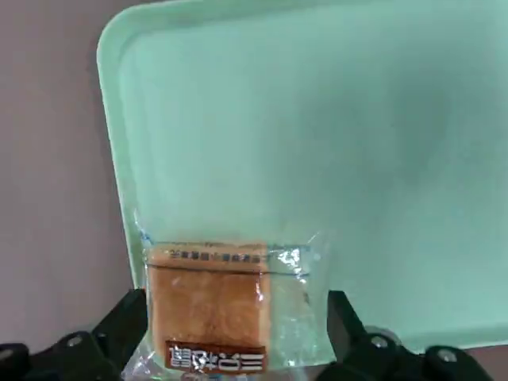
Along the direction of approach, how far does the tray at (284, 119) lie ahead of the tips (metres)? Reply in plain English.
Answer: 0.076 metres in the pointing direction.
What translation, sideways and vertical only, points the jaws at the tray at (284, 119) (metres)? Reply in plain English.
Answer: Slide 0.028 metres to the right and 0.095 metres up.
